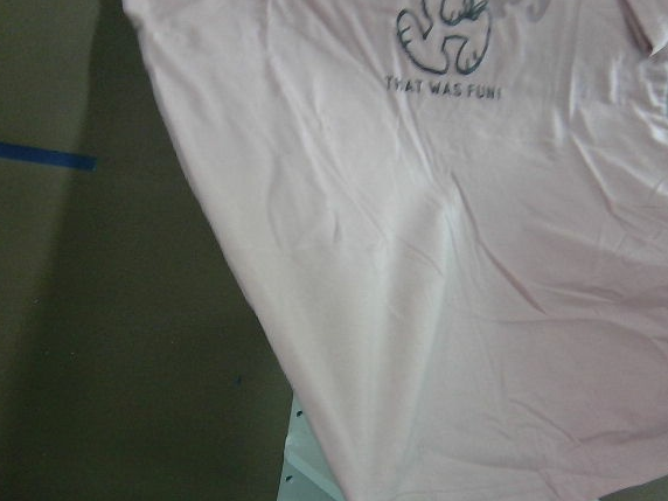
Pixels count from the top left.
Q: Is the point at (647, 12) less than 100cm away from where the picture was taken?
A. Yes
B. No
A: A
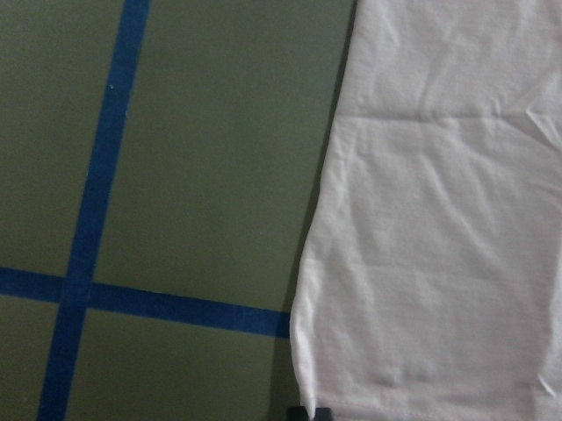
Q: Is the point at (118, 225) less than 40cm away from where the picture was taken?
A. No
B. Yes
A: B
